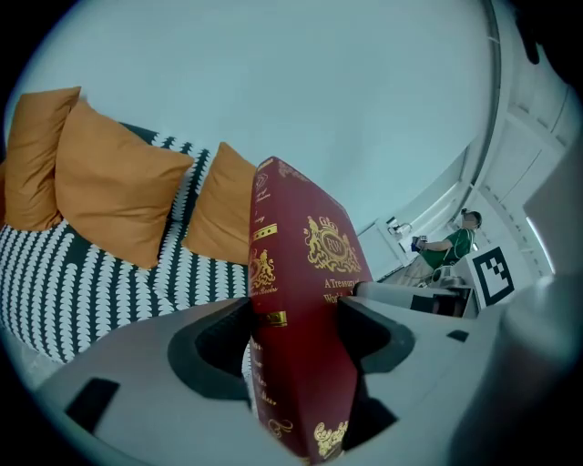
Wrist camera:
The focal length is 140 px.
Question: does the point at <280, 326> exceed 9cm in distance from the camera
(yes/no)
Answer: No

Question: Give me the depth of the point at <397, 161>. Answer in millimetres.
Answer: Approximately 716mm.

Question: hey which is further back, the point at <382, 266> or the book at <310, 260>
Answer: The point at <382, 266> is farther.

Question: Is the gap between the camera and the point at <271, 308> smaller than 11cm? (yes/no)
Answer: Yes

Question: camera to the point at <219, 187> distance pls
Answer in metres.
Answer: Somewhere near 0.366m.

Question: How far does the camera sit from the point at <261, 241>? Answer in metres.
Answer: About 0.093m.

